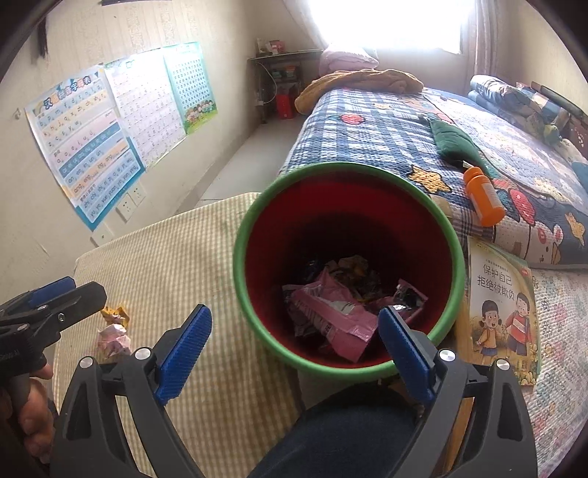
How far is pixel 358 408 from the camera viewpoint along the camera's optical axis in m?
0.152

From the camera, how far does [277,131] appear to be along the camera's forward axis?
1883mm

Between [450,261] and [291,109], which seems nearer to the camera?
[450,261]

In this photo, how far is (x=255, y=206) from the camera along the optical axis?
10.18 inches

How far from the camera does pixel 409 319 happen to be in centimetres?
20.9

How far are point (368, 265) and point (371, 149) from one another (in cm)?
26.9

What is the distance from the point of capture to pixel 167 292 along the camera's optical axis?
1.085ft

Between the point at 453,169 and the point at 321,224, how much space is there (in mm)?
372

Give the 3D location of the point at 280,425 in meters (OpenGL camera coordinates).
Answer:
(-0.015, -0.196, -0.193)

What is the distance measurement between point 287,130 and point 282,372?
2.039 meters

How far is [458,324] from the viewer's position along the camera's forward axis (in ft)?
0.554

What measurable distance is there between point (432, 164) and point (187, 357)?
1.861 feet

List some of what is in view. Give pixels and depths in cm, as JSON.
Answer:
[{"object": "yellow wrapper", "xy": [116, 313], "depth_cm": 29.2}, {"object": "pink packet", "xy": [331, 316], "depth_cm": 24.1}, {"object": "crumpled pink wrapper", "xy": [114, 338], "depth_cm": 24.8}, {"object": "orange bottle", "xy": [483, 199], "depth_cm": 30.0}]

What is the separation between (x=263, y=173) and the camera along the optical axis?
1.408 m

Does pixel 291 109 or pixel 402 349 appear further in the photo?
pixel 291 109

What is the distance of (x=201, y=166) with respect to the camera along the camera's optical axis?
51.14 inches

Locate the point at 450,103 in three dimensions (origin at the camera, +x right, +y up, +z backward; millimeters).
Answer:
(926, 857, -890)

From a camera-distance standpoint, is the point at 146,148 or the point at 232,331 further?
the point at 146,148
